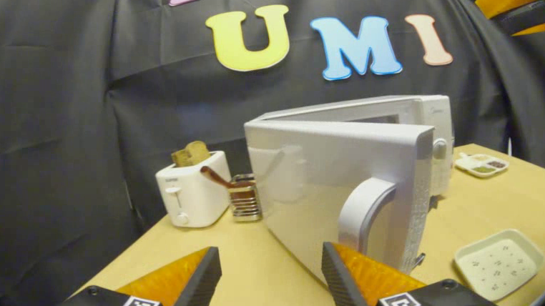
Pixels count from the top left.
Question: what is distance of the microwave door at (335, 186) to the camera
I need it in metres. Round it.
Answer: 0.20 m

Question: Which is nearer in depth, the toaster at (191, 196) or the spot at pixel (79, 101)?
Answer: the toaster at (191, 196)

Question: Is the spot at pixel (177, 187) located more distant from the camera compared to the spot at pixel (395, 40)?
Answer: no

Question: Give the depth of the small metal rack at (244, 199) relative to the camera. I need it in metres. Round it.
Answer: 0.55 m

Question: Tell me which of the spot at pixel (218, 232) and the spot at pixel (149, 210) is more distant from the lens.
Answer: the spot at pixel (149, 210)

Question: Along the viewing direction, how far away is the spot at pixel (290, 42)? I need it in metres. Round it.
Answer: 0.80 m

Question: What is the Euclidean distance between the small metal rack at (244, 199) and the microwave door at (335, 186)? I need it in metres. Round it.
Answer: 0.38 m

